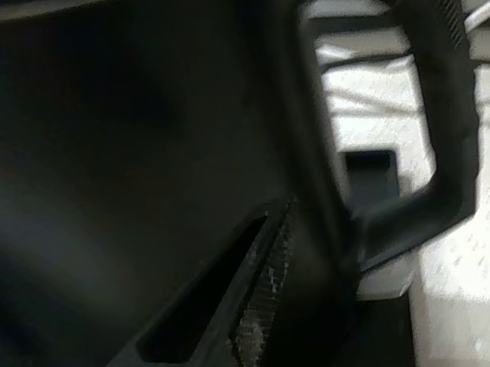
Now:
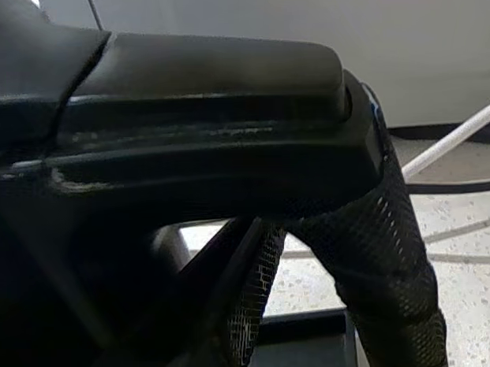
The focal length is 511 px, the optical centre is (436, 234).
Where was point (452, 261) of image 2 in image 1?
hidden
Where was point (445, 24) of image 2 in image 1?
out of view
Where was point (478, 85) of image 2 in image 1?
out of view
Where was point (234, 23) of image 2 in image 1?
out of view
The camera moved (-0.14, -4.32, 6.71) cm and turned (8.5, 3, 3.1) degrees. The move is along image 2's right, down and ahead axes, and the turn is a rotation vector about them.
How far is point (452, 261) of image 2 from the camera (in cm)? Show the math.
In image 1: hidden, so can't triangulate
Estimated depth ≈ 32.5 cm
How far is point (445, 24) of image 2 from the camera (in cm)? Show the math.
In image 1: out of view, so can't triangulate
Estimated depth ≈ 34.6 cm
